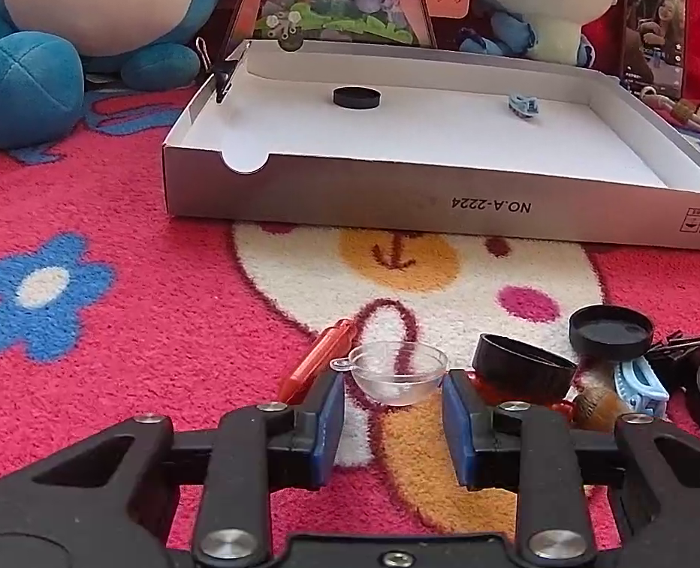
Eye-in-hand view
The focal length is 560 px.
Guess how far pixel column 599, row 32 is from the lens. [meters] Answer: It's 0.490 meters away.
I'd like the distance from the camera to pixel column 481, row 172. [meters] Answer: It's roughly 0.233 meters from the lens.
Tell me the distance from the camera to pixel column 549, row 319. [meters] Answer: Its depth is about 0.214 meters.
What depth does the camera see pixel column 411, row 438 at? [meters] Answer: It's roughly 0.165 meters from the lens.
does pixel column 504, row 77 sit further than 0.18 meters away from the lens Answer: yes
I need to know which of pixel column 28, row 19 and pixel column 565, row 518 is farther from the camera. Answer: Pixel column 28, row 19 is deeper.
